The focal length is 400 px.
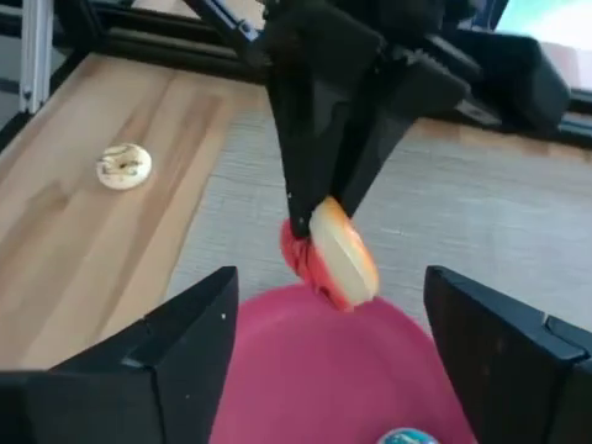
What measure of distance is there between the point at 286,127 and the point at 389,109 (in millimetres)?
40

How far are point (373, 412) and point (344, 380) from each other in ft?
0.093

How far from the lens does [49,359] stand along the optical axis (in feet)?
0.984

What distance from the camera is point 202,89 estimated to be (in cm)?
46.2

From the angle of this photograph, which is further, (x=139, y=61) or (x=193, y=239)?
(x=139, y=61)

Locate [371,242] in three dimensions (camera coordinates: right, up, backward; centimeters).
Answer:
(6.8, -1.8, -35.8)

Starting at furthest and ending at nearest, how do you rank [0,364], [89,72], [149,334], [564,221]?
1. [89,72]
2. [564,221]
3. [0,364]
4. [149,334]

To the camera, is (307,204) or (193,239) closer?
(307,204)

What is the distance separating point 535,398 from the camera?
65 millimetres

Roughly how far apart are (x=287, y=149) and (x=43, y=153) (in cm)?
35.7

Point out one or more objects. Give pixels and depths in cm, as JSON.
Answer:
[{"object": "orange donut", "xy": [338, 262], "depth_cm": 14.0}]

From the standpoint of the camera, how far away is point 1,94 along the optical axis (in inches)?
17.83

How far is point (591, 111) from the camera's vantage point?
0.437 meters

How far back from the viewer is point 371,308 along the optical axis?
297mm

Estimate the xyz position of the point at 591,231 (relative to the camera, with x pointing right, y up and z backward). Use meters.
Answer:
(0.278, -0.009, -0.368)

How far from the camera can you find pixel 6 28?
504 millimetres

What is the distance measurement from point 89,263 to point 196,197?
107 mm

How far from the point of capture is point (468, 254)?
35.2 cm
